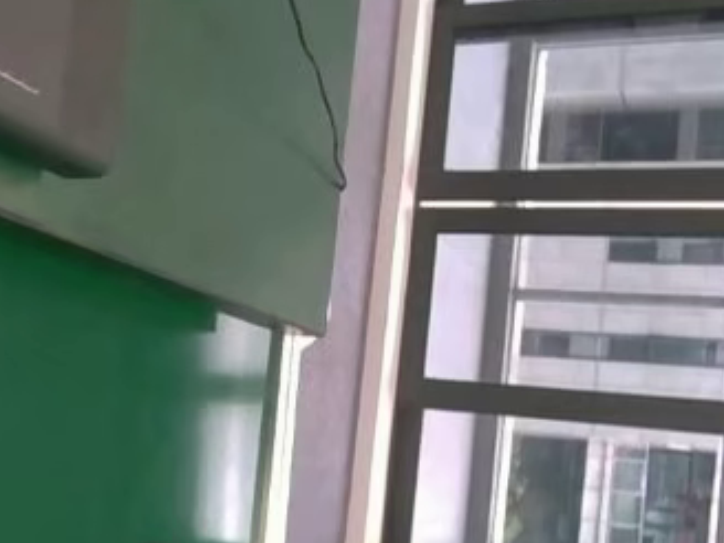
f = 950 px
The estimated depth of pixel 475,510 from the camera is 108 in.
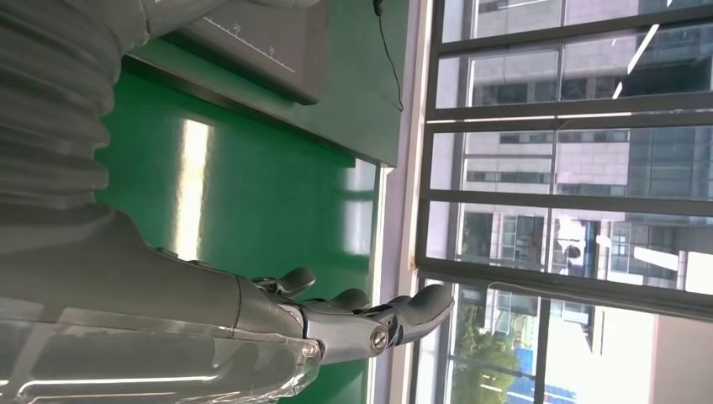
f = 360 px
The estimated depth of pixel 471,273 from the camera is 104 in.
